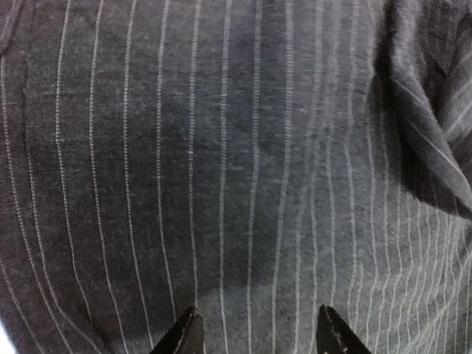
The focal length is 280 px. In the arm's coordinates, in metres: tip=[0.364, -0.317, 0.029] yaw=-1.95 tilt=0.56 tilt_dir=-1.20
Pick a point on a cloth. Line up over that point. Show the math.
Cloth: pixel (251, 155)
Spot straight below the gripper: (239, 295)
Offset right in the picture: about 0.007 m
Offset up in the picture: about 0.059 m
Picture right, in the arm's axes = (cos(yaw), sin(yaw)) = (cos(-1.95), sin(-1.95)) = (-0.370, -0.929)
Picture up, in the arm's axes = (-sin(yaw), cos(yaw)) = (0.929, -0.370)
Move = offset right * picture right + offset up * picture up = 0.007 * (-0.370, -0.929) + 0.059 * (0.929, -0.370) = (0.052, -0.028) m
New position = tip + move = (0.364, -0.317) + (0.052, -0.028) = (0.416, -0.345) m
Distance to move = sqrt(0.052^2 + (-0.028)^2) = 0.059 m
Lined up before moving (within 0.02 m)? 0.059 >= 0.02, so no
